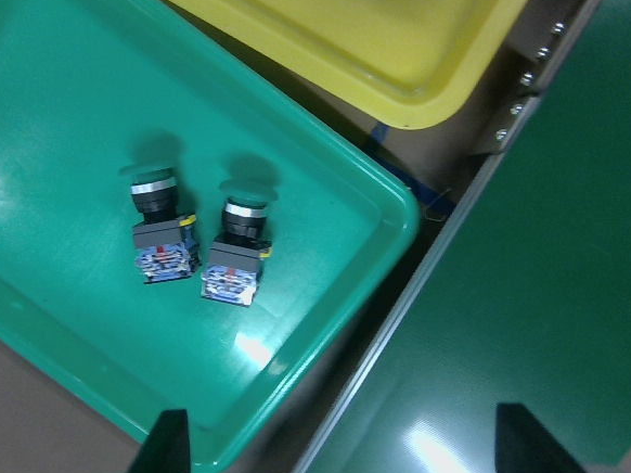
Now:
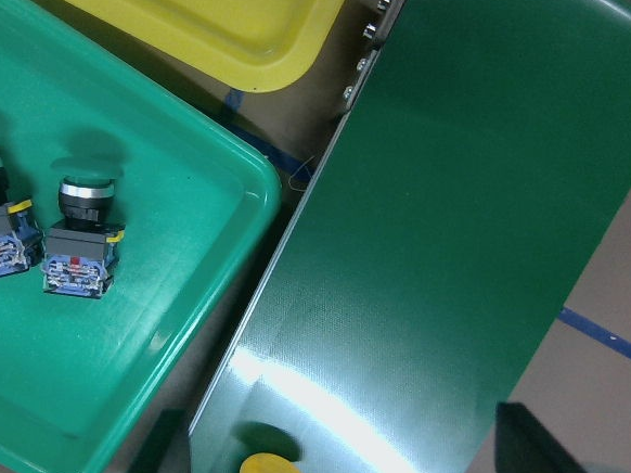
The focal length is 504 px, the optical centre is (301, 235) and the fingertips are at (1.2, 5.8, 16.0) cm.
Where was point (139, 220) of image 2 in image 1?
[284, 239]
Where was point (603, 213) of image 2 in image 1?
out of view
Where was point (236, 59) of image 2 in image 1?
[389, 97]
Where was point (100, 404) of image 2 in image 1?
[232, 402]
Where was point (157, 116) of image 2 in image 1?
[311, 146]
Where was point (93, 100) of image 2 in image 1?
[255, 129]
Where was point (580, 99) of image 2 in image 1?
out of view
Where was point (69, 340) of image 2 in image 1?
[211, 341]
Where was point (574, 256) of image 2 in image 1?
out of view
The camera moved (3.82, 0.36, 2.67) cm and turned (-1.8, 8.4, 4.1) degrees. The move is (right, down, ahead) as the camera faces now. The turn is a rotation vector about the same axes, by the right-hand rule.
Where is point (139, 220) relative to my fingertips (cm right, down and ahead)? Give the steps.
Same point in image 1: (284, 239)
Lens distortion: small
With the camera's turn undone = (284, 239) rotated by (1.8, -8.4, -4.1) degrees = (209, 227)
Shift in x = 209 - 139 = 70 px
Pixels from centre = 209 - 301 = -92 px
Depth = (focal length × move right - pixels from centre × move ahead) / shift = (504 × 3.82 - (-92) × 2.67) / 70 = (1925.28 - (-245.64)) / 70 = 2170.92 / 70 = 31.0 cm
Right of the camera = (x - centre x) × depth / focal length = (139 - 301) × 31.0 / 504 = -10.0 cm
Down from the camera = (y - centre y) × depth / focal length = (220 - 235) × 31.0 / 504 = -0.9 cm
From the fingertips = (right, down, depth) - fingertips = (-10.0, -0.9, 31.0) - (1.2, 5.8, 16.0) = (-11.2, -6.7, 15.0) cm
Between the fingers? no
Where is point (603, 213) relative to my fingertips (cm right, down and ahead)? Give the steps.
Same point in image 1: out of view, so can't triangulate
Depth ≈ 26.0 cm
Right of the camera = (x - centre x) × depth / focal length = (603 - 301) × 26.0 / 504 = 15.6 cm
Down from the camera = (y - centre y) × depth / focal length = (213 - 235) × 26.0 / 504 = -1.1 cm
From the fingertips = (right, down, depth) - fingertips = (15.6, -1.1, 26.0) - (1.2, 5.8, 16.0) = (14.4, -6.9, 10.0) cm
Between the fingers? no
